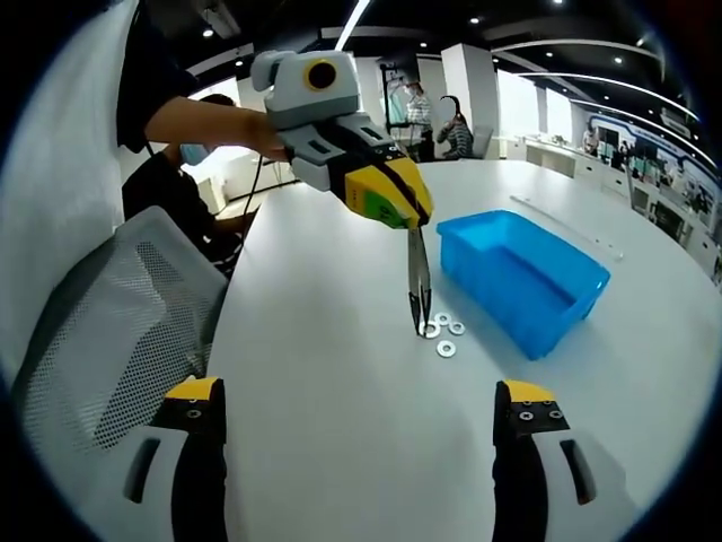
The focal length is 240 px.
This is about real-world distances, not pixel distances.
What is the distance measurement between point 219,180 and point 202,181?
2.014 ft

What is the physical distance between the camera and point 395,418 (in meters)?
0.14

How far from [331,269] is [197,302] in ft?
0.59

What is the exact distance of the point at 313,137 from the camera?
0.15 meters

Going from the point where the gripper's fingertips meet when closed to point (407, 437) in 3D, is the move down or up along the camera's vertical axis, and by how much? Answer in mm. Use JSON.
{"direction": "down", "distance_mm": 39}

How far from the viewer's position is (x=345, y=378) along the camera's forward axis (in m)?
0.17

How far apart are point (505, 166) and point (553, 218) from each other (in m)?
0.54

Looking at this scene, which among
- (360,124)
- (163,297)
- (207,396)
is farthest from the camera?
(163,297)

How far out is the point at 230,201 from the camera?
12.881 feet

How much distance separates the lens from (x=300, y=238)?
379mm

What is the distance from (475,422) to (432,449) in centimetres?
3.4

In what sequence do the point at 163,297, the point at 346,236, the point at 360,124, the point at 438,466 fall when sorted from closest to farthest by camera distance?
the point at 438,466
the point at 360,124
the point at 163,297
the point at 346,236

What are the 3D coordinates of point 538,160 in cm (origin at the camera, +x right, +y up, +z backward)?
(228.8, 149.8, -219.4)

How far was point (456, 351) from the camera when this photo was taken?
0.563 feet

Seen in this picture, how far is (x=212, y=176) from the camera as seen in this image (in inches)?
126.43

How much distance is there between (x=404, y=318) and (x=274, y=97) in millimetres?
216

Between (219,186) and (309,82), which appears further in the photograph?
(219,186)

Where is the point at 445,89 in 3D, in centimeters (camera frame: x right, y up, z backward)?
(157.8, 356.8, -332.2)

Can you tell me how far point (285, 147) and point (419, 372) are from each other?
195mm

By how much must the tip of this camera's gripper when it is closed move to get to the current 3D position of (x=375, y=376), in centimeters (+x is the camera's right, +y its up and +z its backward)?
(0.5, -1.2, -3.9)

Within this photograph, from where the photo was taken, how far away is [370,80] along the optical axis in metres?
3.16

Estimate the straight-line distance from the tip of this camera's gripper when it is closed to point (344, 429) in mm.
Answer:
42

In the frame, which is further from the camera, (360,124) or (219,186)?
(219,186)

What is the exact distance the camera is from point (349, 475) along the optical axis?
0.344 ft

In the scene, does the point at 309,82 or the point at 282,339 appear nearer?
the point at 309,82

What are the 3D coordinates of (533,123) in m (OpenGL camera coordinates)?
(3.858, 3.453, -3.502)

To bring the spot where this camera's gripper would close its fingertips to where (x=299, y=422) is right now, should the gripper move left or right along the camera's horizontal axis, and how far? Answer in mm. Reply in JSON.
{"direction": "left", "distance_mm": 48}
